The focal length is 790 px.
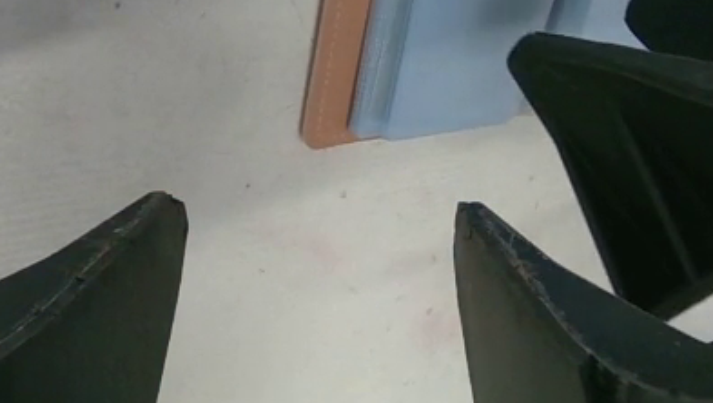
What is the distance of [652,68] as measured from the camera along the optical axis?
17.5cm

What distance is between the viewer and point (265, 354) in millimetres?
282

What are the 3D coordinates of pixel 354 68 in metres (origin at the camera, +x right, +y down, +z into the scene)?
(0.000, -0.039, 0.226)

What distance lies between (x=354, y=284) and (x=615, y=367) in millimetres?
215

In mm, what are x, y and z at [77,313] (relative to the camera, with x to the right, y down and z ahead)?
(-33, 13, 93)

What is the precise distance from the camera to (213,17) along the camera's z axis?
0.650 feet

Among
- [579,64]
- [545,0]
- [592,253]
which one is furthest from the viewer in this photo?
[592,253]

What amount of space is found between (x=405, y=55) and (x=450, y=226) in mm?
93

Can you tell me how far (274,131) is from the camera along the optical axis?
0.751 ft

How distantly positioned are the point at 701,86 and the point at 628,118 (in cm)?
2.4

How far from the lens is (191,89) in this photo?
0.207 metres

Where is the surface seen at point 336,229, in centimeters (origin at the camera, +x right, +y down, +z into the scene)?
(-0.7, 0.9, 26.6)

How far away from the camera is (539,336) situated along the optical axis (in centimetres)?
8.7

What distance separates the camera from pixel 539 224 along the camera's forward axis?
331 millimetres

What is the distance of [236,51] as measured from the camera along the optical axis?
0.681 ft

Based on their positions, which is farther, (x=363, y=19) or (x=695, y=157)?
(x=363, y=19)

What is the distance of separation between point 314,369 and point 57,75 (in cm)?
16.0

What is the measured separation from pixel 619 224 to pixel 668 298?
21mm

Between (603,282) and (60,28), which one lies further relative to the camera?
(603,282)

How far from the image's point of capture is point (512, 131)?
28.7 centimetres

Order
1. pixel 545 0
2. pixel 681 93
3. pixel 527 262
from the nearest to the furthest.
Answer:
pixel 527 262 → pixel 681 93 → pixel 545 0

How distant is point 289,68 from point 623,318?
14.7 centimetres

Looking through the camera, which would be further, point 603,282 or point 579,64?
point 603,282
